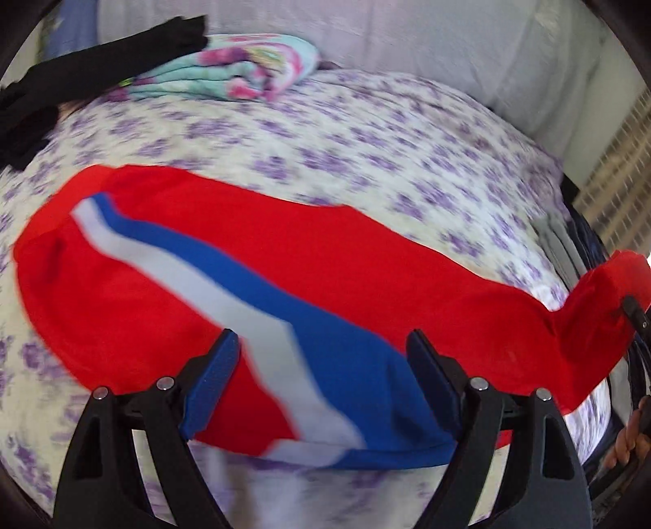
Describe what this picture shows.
A gripper with two black jaws is over a bed with a purple and white floral sheet, where a red garment with blue and white stripes is spread out near some other fabrics.
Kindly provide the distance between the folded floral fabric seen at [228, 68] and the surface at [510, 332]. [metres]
0.543 metres
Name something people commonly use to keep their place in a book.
A bookmark
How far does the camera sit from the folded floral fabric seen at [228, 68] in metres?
0.310 metres
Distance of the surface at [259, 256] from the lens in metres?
0.155 metres
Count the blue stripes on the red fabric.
There is one blue stripe on the red fabric.
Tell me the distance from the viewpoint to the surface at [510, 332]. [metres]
0.176 metres
